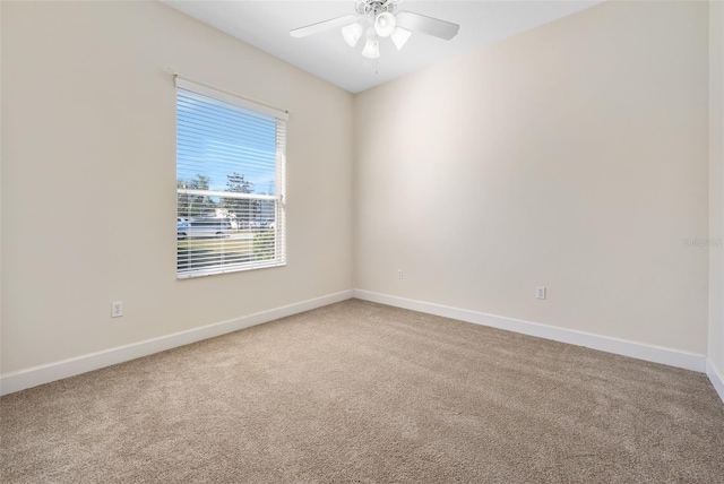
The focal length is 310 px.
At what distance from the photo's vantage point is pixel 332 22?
216 cm

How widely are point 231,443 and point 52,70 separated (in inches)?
105

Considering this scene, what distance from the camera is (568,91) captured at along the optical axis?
282cm

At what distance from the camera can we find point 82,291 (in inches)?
90.1

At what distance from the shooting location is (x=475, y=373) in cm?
232

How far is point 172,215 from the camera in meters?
2.74

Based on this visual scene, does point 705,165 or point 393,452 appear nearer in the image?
point 393,452

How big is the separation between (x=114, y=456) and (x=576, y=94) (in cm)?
405

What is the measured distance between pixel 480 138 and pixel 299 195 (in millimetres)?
2151

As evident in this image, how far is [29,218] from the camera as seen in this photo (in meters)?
2.07

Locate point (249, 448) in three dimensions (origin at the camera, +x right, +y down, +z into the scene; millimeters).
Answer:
(-551, 1010, 1540)

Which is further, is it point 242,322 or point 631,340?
point 242,322

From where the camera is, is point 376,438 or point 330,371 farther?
point 330,371

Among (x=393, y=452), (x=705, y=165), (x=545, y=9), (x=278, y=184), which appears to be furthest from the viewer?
(x=278, y=184)

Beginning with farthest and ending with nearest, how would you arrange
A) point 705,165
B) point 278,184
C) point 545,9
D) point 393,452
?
point 278,184
point 545,9
point 705,165
point 393,452

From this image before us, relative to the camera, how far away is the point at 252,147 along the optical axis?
133 inches

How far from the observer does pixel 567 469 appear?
140cm

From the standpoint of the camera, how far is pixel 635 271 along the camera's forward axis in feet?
8.41

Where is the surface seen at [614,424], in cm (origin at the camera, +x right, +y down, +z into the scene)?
(138, 100, 172)

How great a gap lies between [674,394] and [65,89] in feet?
14.9

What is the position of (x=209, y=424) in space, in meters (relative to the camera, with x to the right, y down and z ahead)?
(-0.83, 1.00, 1.72)

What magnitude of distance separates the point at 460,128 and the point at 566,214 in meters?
1.42

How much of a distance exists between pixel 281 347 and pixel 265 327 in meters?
0.62
